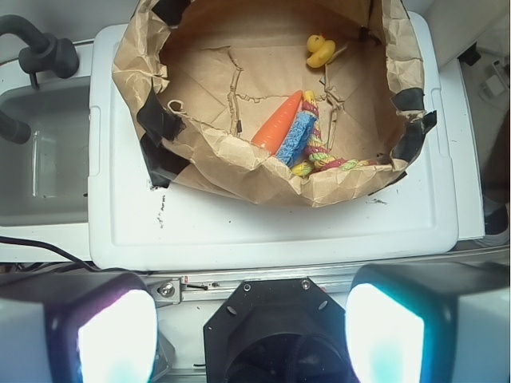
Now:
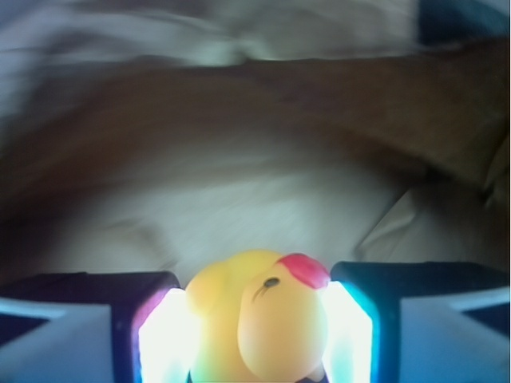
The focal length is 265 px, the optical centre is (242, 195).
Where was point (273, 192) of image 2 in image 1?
[290, 42]
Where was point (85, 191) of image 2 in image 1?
[203, 33]
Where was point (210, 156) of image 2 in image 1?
[263, 21]
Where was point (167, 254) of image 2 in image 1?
[240, 65]
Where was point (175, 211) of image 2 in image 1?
[244, 47]
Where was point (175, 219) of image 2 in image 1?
[244, 50]
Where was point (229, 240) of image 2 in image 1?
[268, 61]
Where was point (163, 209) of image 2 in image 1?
[238, 45]
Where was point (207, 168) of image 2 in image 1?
[260, 27]
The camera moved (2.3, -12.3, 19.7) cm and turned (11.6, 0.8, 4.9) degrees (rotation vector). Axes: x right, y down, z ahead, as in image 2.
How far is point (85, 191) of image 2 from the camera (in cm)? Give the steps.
Match in image 1: (203, 33)
Lens distortion: too large to triangulate
Depth by eye ≈ 14.5 cm
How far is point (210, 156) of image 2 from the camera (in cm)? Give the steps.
Match in image 1: (263, 21)
Lens distortion: too large to triangulate
Depth by eye ≈ 14.6 cm
